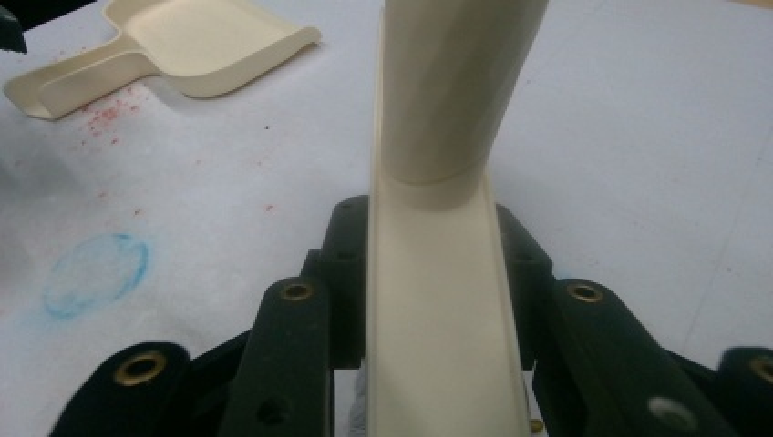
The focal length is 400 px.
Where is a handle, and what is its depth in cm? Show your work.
Position in the image: (68, 84)
Opposite edges: (71, 59), (88, 101)
Size in the image = sqrt((88 - 71)^2 + (101 - 59)^2) = 45 px
Real size: about 3.1 cm
Distance = focal length * real size / size in the image = 400 * 3.1 / 45 = 27.6 cm
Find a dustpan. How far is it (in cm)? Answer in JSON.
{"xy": [208, 42], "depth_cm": 30.2}
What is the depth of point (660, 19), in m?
0.270
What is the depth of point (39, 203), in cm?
21.9
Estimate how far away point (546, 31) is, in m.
0.274
